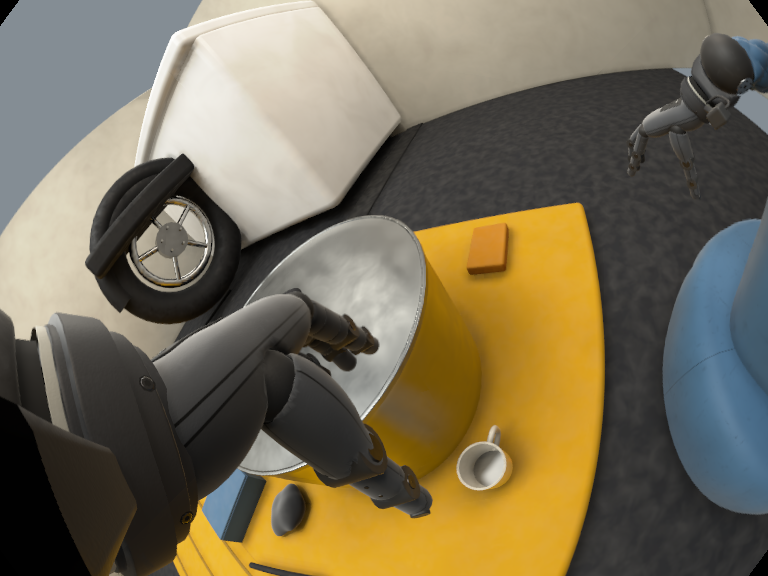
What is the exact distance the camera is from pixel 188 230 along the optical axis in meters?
2.45

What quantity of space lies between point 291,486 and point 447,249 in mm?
845

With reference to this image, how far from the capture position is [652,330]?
40.9 centimetres

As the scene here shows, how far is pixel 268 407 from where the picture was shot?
0.240 ft

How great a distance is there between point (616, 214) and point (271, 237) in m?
2.50

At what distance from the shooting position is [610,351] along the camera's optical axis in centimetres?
45.5

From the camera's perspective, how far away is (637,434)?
0.32 meters

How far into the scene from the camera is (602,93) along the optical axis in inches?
40.33

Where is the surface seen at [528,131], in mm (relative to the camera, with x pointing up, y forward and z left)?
(817, 1170, -755)

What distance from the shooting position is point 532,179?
932 millimetres

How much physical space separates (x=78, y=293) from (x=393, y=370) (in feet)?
11.18

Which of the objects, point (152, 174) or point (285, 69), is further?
point (152, 174)

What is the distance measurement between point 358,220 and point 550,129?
3.923 ft

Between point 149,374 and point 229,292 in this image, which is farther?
point 229,292

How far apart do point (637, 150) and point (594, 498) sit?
588 millimetres

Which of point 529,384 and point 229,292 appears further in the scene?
point 229,292

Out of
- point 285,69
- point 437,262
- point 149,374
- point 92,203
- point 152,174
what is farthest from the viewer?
point 92,203

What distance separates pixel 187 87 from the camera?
1005mm

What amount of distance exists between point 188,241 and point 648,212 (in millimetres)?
2544

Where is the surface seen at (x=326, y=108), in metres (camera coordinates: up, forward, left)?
(1.113, 1.467, 0.357)

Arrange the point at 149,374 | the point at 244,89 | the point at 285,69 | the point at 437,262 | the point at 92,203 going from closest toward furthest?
the point at 149,374
the point at 437,262
the point at 244,89
the point at 285,69
the point at 92,203

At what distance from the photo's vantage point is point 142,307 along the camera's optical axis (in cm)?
139.6

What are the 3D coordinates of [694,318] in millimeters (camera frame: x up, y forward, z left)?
(-48, 244, -493)
